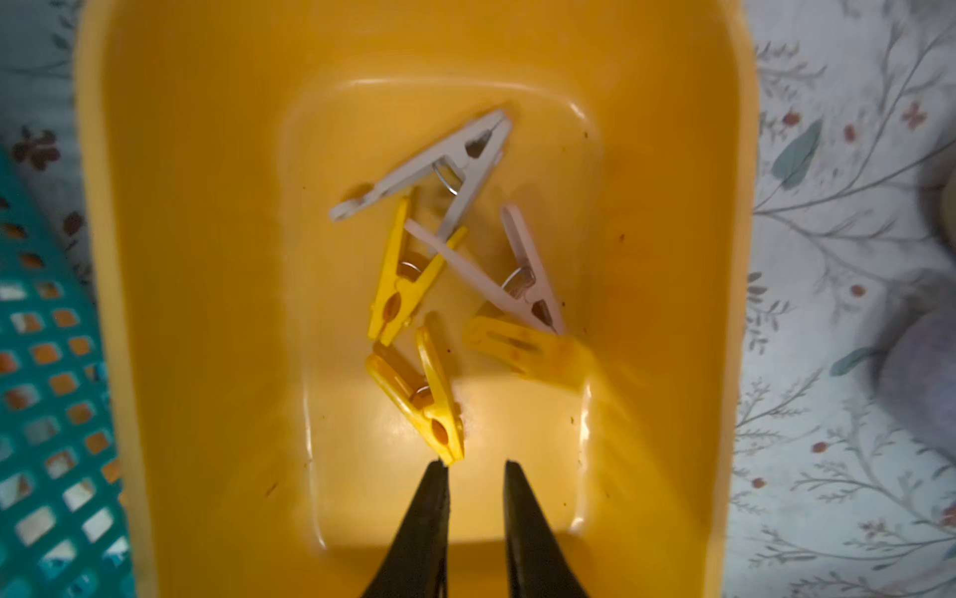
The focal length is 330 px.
<question>Tell me whether the yellow clothespin located at (x=400, y=293) sits left of the fingers. True or false?</question>
<answer>True</answer>
<question>Would moving the gripper 200 mm in its pointing direction leave it still before the yellow clothespin located at (x=400, y=293)? True or false?</question>
<answer>False</answer>
